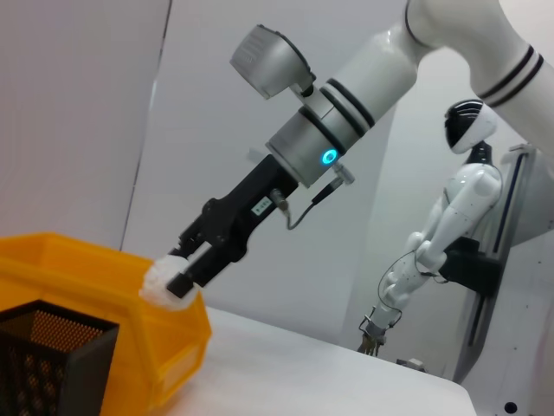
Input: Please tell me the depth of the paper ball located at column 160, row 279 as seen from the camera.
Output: Estimated at 519 millimeters.
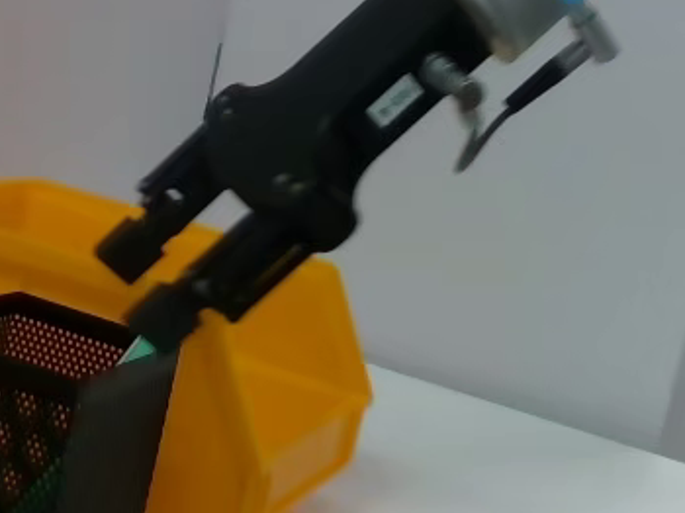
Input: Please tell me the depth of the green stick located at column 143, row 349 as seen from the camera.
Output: Estimated at 417 millimeters.
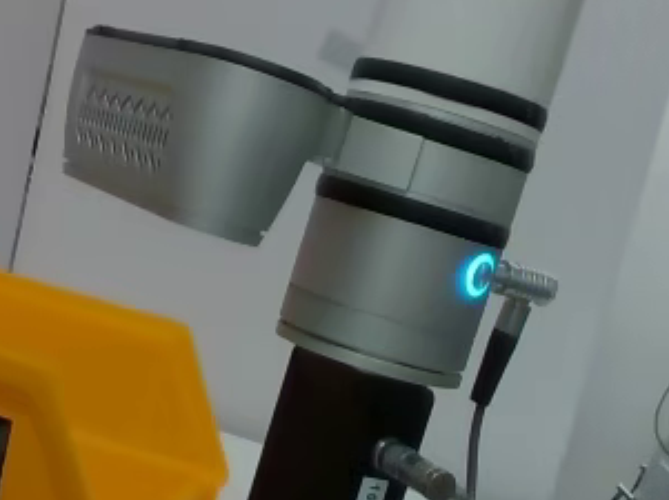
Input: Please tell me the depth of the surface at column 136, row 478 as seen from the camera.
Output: Estimated at 588 millimeters.
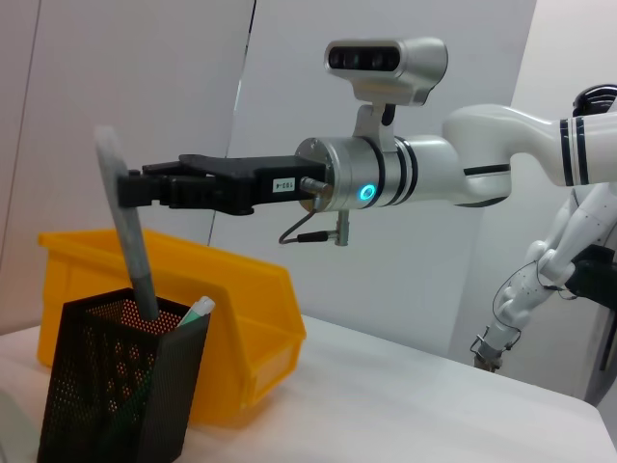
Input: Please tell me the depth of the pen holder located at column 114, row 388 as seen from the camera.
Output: Estimated at 367 millimeters.
